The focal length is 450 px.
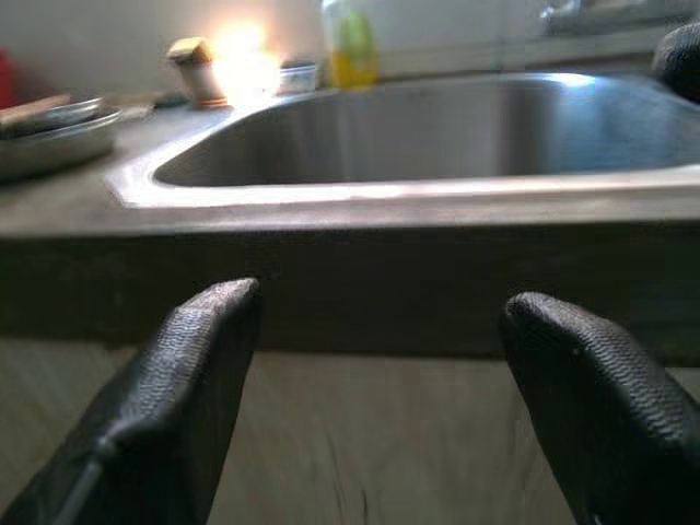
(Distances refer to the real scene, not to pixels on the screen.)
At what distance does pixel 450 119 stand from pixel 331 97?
0.568 ft

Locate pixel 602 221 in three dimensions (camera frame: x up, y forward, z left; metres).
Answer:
(0.016, 0.179, -0.101)

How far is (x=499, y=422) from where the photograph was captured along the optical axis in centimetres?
26.6

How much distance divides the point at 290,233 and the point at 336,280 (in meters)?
0.031

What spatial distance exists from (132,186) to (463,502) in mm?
324

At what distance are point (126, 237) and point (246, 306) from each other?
0.173m

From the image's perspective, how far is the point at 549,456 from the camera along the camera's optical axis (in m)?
0.083

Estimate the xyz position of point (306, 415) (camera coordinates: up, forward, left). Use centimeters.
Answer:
(-10.3, 29.9, 3.1)

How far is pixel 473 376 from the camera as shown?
9.83 inches

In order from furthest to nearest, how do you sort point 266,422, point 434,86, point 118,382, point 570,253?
point 434,86
point 266,422
point 570,253
point 118,382

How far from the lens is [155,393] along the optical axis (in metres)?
0.060

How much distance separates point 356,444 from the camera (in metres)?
0.306

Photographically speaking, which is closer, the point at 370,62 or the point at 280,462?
the point at 280,462

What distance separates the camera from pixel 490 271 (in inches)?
7.77

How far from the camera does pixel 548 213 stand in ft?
0.628

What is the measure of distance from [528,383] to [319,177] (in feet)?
1.971

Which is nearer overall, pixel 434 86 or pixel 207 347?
pixel 207 347

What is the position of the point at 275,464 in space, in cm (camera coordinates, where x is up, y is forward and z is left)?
(-15.5, 34.0, 5.9)

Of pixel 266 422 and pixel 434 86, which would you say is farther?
pixel 434 86

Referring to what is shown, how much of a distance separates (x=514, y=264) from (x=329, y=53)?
1.808 ft

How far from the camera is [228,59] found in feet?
2.389

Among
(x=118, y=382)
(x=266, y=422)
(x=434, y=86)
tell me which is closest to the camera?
(x=118, y=382)

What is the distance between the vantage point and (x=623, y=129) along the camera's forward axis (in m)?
0.451
